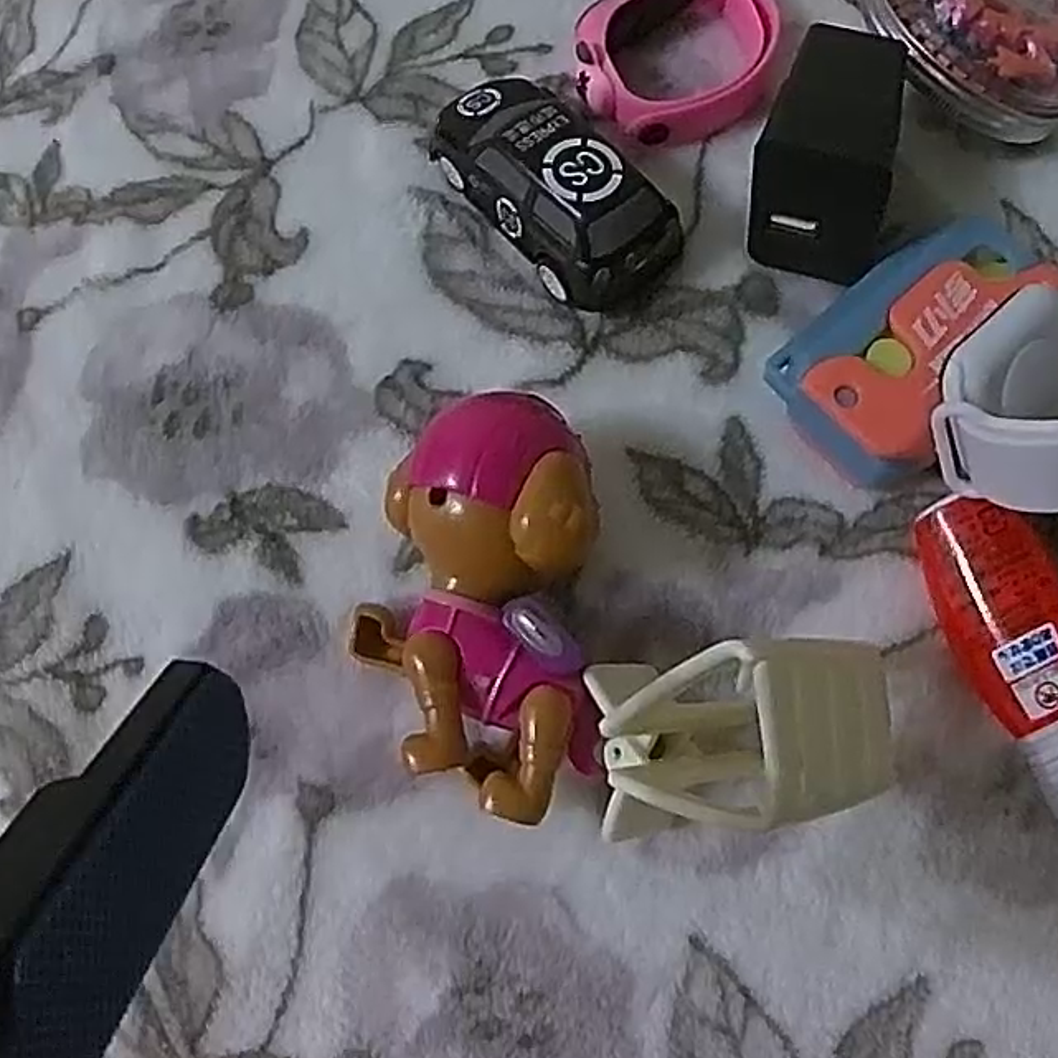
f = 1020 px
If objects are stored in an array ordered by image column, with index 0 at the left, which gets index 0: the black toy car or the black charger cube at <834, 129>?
The black toy car
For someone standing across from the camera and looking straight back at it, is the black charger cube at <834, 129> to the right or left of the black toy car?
Left
